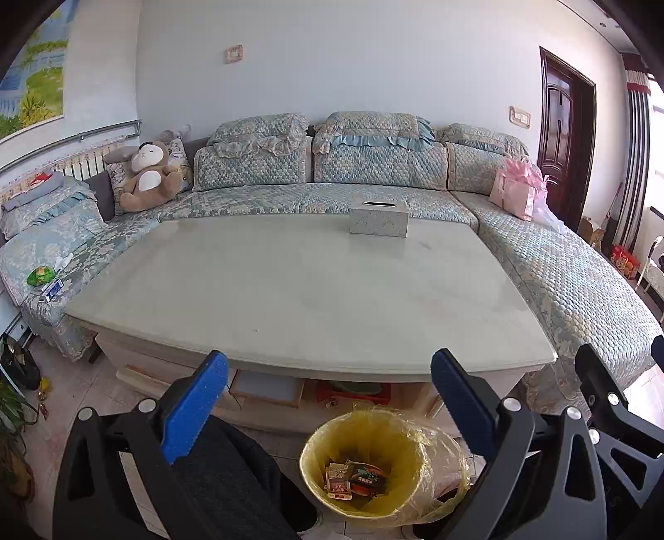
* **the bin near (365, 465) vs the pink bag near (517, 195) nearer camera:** bin
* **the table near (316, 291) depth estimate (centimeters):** 57.3
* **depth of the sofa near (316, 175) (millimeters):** 1645
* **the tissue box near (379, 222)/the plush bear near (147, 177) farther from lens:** plush bear
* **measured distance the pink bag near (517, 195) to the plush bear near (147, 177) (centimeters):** 248.1
